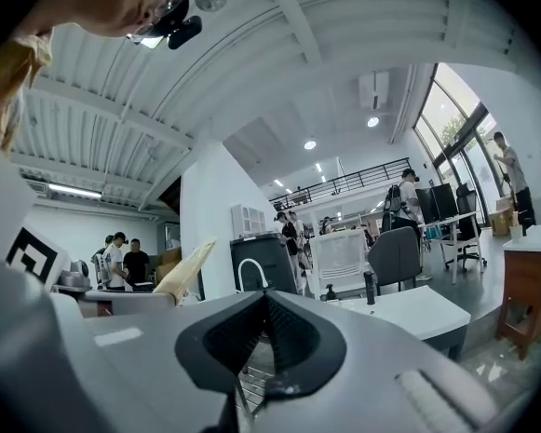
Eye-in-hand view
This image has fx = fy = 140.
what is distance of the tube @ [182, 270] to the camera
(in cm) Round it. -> The camera is 15 cm from the tube @ [182, 270].
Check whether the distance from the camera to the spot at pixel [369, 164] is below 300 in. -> Yes
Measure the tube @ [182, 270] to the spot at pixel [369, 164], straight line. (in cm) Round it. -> Straight line: 617 cm.
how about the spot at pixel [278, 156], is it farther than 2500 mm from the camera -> Yes
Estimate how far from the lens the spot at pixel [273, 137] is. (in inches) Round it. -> I'd say 198 in.
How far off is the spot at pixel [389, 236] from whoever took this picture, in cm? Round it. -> Approximately 82 cm.
